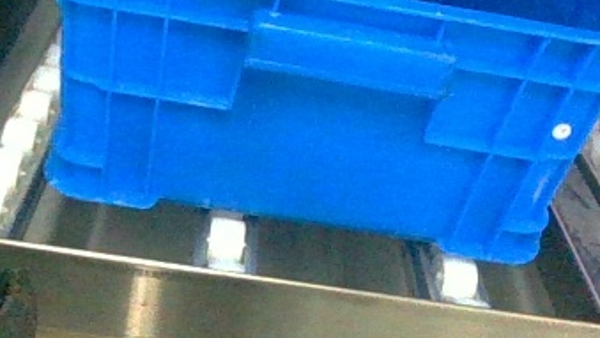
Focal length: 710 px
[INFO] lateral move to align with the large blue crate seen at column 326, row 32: right 2.5 centimeters
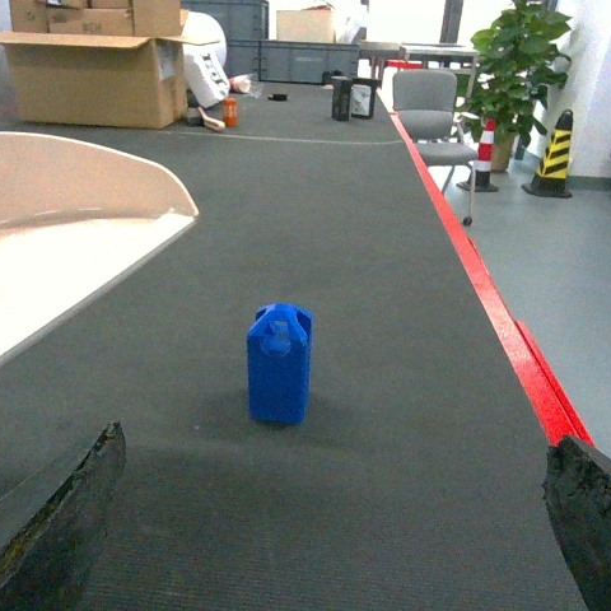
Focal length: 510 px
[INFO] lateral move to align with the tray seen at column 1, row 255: left 20.2 centimeters
